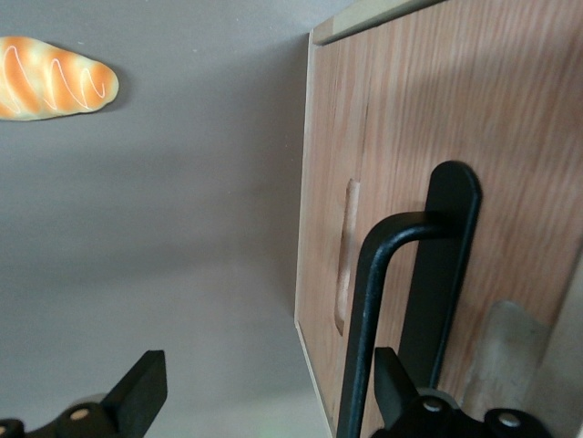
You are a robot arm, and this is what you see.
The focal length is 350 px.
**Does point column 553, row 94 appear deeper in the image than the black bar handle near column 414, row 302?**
No.

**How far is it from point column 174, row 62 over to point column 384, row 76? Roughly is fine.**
About 22 cm.

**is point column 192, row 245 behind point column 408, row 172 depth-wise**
Yes.

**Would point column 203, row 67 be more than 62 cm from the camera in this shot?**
No.

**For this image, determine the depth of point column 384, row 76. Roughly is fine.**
About 19 cm.

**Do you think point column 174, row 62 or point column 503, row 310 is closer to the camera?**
Point column 503, row 310.

